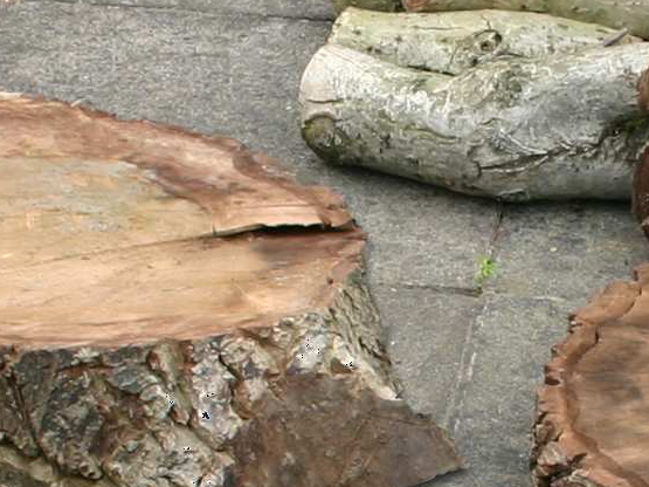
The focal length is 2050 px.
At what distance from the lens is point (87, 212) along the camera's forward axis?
12.8 ft

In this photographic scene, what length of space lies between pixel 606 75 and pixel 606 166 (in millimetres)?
222

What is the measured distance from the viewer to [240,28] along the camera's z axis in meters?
5.80

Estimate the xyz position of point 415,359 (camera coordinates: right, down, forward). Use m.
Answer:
(0.19, 0.24, 4.29)

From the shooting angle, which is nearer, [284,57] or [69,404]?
[69,404]

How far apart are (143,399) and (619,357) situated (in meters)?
0.80

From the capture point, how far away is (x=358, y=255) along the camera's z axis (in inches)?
148

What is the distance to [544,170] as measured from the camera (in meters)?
4.75

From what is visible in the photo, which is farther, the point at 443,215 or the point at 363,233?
the point at 443,215

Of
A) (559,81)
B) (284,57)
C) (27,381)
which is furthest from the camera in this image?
(284,57)

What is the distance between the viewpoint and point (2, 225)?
3.84 m

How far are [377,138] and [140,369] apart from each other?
5.25 feet

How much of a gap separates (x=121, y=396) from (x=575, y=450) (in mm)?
763

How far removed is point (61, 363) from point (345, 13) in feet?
7.05

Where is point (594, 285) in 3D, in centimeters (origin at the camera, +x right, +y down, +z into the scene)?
(60, 9, 454)

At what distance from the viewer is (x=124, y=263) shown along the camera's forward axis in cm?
373

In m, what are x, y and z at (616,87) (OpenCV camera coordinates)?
(0.66, -0.35, 4.62)

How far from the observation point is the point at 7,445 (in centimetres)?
350

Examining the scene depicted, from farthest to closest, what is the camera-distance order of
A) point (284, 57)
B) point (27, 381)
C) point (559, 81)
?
point (284, 57), point (559, 81), point (27, 381)

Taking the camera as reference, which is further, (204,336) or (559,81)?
(559,81)

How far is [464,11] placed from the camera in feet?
17.6

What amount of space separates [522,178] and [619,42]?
41cm

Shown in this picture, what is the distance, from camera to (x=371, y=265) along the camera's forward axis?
466 cm
